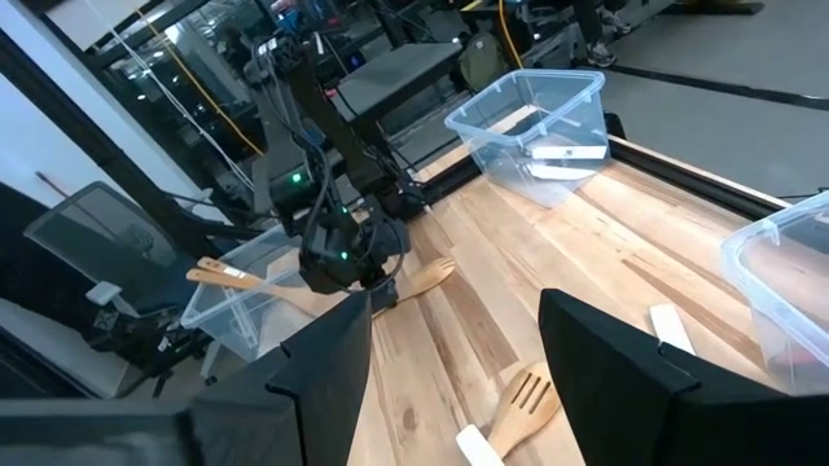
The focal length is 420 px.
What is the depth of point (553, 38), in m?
3.227
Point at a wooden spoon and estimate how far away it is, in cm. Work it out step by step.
Position in the image: (531, 403)
Endpoints: (506, 389), (538, 429)
Size in the image = √((538 − 506)² + (429 − 389)²) = 51 px
Physical size ≈ 5.3 cm
Distance from the camera = focal length × physical size ÷ size in the image = 420 × 5.3 ÷ 51 = 43.6 cm
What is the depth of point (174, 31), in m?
3.364
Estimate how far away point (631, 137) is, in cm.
217.6
